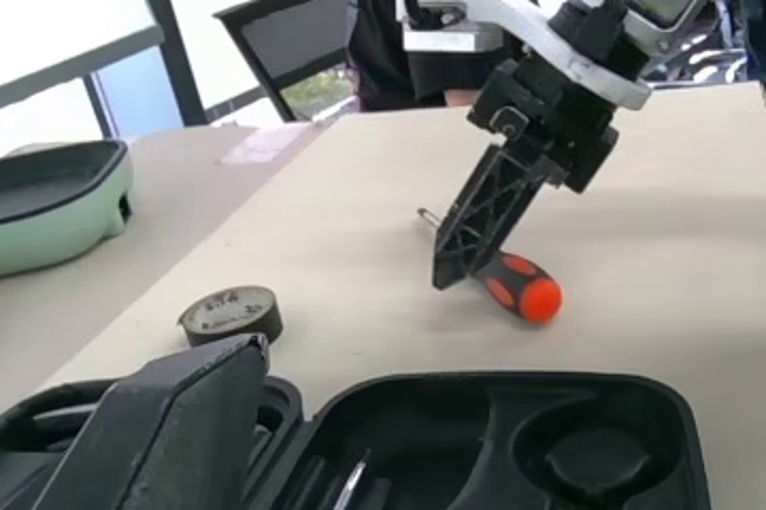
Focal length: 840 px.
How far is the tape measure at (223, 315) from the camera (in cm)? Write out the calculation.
Physical span ~ 5.5 cm
Edge pixels: (179, 318), (279, 313)
Span in pixels = sqrt((279 - 179)**2 + (318 - 313)**2) = 100 px
Distance from the camera = focal length * physical span / span in pixels = 840 * 5.5 / 100 = 46.2 cm
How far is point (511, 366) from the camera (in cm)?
37.2
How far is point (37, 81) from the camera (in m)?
1.121
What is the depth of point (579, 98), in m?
0.363
